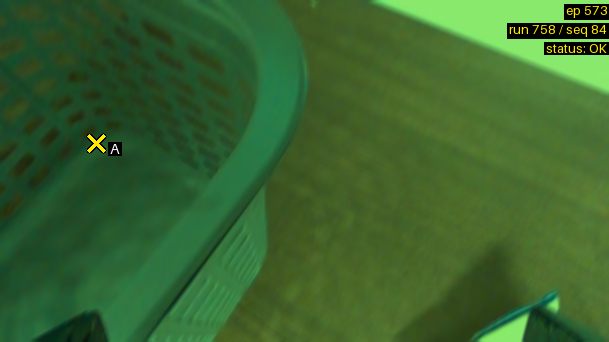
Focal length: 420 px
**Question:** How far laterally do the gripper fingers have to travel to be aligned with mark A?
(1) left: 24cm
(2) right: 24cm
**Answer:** 1

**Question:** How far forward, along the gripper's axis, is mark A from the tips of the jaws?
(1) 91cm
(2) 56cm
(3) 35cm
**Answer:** 3

